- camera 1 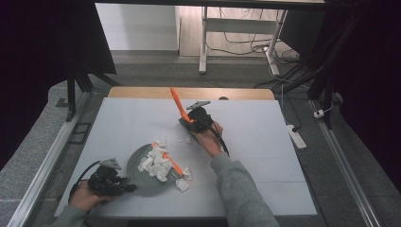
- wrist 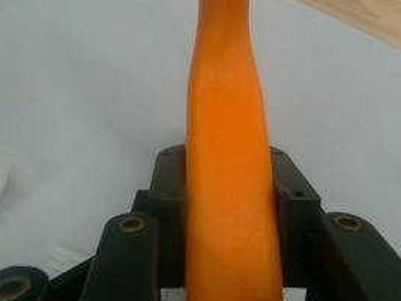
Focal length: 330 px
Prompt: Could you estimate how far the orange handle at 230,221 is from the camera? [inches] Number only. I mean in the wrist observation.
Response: 3.1

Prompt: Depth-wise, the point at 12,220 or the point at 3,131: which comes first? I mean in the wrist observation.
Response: point at 12,220

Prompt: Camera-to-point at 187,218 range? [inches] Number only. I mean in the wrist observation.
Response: 3.2

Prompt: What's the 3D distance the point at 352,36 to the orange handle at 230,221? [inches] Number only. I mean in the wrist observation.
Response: 7.8

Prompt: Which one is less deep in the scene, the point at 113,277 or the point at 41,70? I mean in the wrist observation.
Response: point at 113,277

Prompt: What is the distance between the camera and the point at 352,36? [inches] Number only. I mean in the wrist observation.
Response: 8.8

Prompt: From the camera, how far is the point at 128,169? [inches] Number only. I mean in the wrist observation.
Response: 6.6

